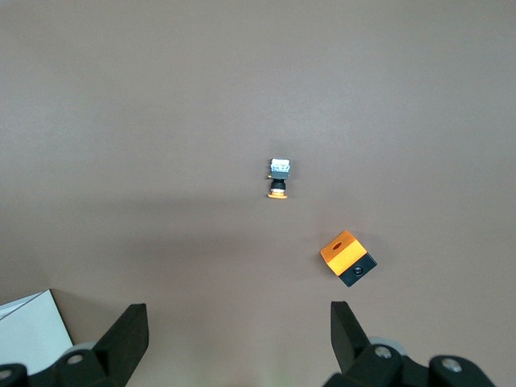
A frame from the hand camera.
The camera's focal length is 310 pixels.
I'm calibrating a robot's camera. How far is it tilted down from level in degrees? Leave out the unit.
82
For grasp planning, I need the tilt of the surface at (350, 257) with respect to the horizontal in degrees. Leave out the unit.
4
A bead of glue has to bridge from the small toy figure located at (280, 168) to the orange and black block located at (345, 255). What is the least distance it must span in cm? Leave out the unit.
12.7
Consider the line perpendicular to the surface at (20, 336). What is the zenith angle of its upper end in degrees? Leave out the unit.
89
